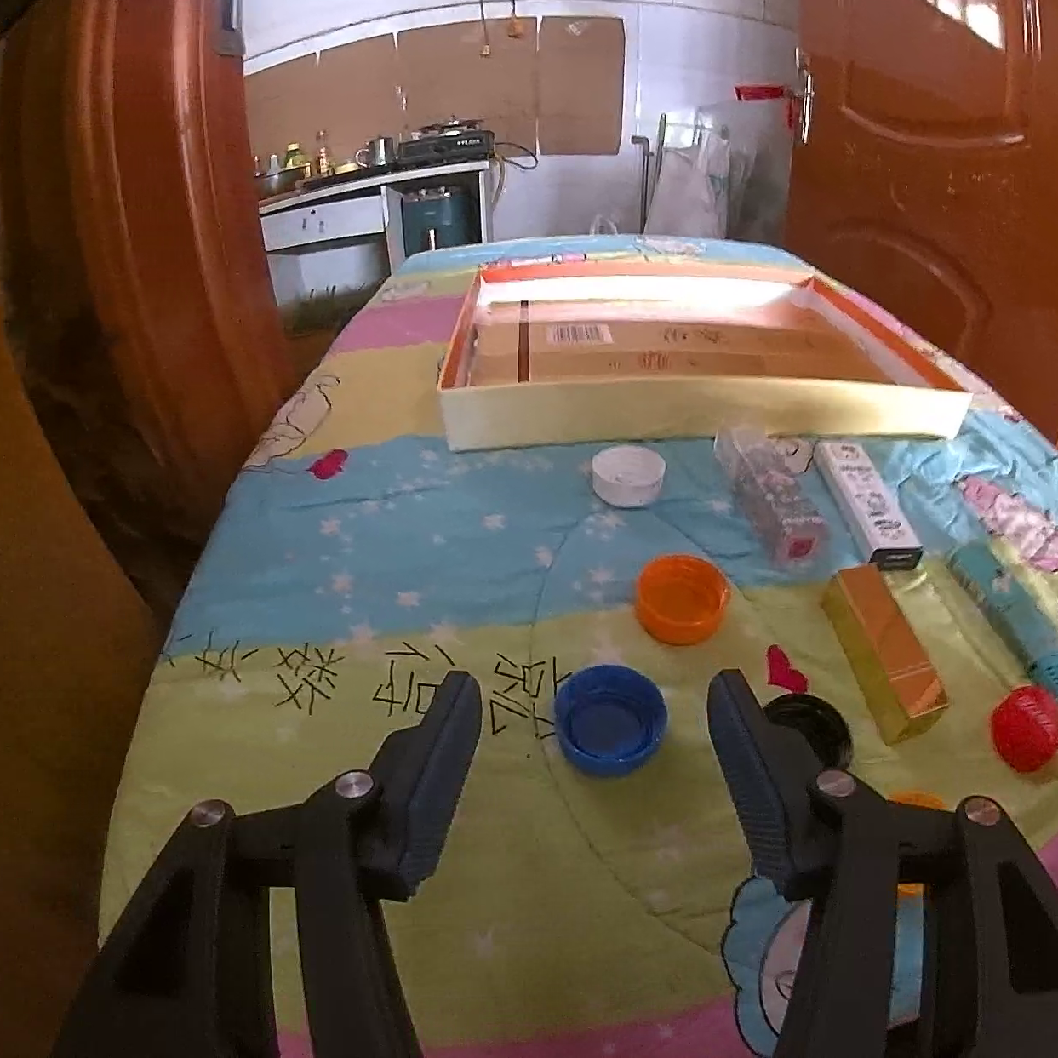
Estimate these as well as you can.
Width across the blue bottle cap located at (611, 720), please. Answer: 3.1 centimeters
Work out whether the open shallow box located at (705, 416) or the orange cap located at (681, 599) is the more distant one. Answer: The open shallow box
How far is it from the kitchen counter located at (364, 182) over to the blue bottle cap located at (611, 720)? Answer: 178.1 centimeters
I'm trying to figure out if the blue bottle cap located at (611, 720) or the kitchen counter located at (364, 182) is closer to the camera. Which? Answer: The blue bottle cap
